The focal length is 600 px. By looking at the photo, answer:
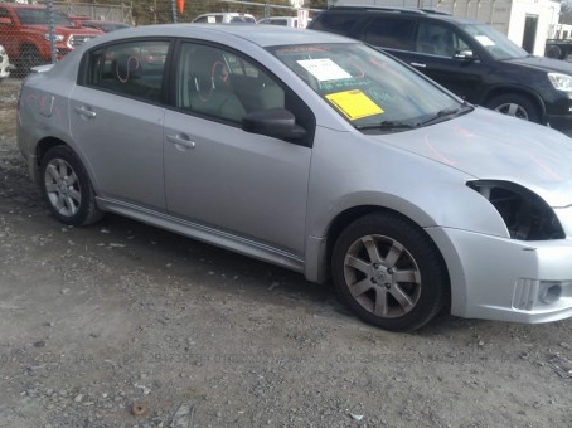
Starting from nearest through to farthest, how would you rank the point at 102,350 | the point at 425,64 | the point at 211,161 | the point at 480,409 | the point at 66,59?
the point at 480,409, the point at 102,350, the point at 211,161, the point at 66,59, the point at 425,64

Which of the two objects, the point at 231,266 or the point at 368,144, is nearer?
the point at 368,144

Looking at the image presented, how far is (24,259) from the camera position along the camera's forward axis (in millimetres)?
4450

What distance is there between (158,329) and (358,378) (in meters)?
1.21

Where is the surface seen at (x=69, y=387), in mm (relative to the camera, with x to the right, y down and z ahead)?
(-1023, 823, 2950)

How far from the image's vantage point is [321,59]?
393 cm

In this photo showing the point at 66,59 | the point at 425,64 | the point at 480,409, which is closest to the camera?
the point at 480,409

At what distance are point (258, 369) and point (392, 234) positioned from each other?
990 millimetres

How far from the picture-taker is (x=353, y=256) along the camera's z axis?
3.44 metres

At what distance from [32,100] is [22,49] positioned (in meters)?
10.6

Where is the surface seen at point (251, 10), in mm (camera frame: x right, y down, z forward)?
(-1973, -11697, 34615)

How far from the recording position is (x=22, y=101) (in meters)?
5.20

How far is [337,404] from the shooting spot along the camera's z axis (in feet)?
9.11

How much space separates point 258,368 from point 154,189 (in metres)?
1.72

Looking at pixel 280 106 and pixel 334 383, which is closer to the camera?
pixel 334 383

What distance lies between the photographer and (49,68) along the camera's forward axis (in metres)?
5.26

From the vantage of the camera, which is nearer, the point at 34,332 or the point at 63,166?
the point at 34,332

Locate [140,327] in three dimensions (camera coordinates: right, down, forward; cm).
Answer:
(-82, 65, 350)

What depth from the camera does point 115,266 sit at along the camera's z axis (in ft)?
14.4

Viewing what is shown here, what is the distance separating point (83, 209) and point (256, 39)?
202cm

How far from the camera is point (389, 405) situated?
276cm

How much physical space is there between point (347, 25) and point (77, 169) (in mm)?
5754

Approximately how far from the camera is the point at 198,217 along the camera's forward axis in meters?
4.09
